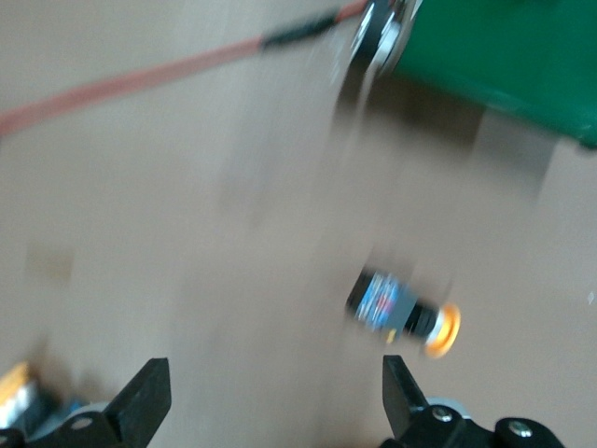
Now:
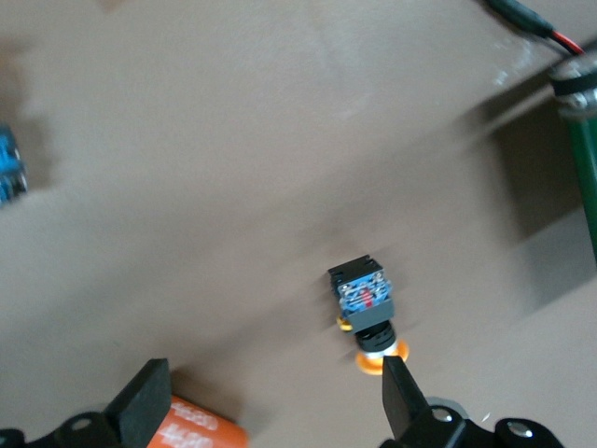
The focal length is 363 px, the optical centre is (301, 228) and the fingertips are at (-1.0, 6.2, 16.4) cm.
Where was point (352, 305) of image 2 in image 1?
[378, 317]
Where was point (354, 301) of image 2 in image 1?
[377, 313]
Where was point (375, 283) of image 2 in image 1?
[380, 285]
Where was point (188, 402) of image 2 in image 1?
out of view
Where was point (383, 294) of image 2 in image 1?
[394, 288]
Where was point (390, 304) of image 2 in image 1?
[406, 290]
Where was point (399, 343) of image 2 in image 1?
[447, 309]
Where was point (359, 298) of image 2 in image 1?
[378, 307]
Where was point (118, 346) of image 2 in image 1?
out of view
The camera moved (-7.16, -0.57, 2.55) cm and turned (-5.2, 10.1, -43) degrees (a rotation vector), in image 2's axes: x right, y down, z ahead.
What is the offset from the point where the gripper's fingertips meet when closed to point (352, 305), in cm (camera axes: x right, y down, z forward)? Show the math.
Same point in image 1: (378, 317)
Lens distortion: small
With the camera's turn undone = (378, 317) rotated by (5.2, -10.1, 43) degrees = (251, 290)
Shift in x = 251 − 352 = -101 px
Pixels from centre = 251 − 301 = -50 px
Depth = (focal length × move right − pixels from centre × move ahead) / shift = (363 × (-7.16) − (-50) × 2.55) / (-101) = (-2599.08 − (-127.5)) / (-101) = -2471.58 / (-101) = 24.5 cm
Right of the camera = (x − centre x) × depth / focal length = (352 − 301) × 24.5 / 363 = 3.4 cm
Down from the camera = (y − centre y) × depth / focal length = (305 − 228) × 24.5 / 363 = 5.2 cm
From the fingertips = (right, down, depth) − fingertips = (3.4, 5.2, 24.5) − (-1.0, 6.2, 16.4) = (4.4, -1.0, 8.1) cm
Between the fingers? no
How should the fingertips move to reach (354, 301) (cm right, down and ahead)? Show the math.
Same point in image 1: (377, 313)
Lens distortion: small
With the camera's turn undone = (377, 313) rotated by (5.2, -10.1, 43) degrees = (253, 287)
Shift in x = 253 − 354 = -101 px
Pixels from centre = 253 − 301 = -48 px
Depth = (focal length × move right − pixels from centre × move ahead) / shift = (363 × (-7.16) − (-48) × 2.55) / (-101) = (-2599.08 − (-122.4)) / (-101) = -2476.68 / (-101) = 24.5 cm
Right of the camera = (x − centre x) × depth / focal length = (354 − 301) × 24.5 / 363 = 3.6 cm
Down from the camera = (y − centre y) × depth / focal length = (301 − 228) × 24.5 / 363 = 4.9 cm
From the fingertips = (right, down, depth) − fingertips = (3.6, 4.9, 24.5) − (-1.0, 6.2, 16.4) = (4.6, -1.3, 8.1) cm
Between the fingers? no
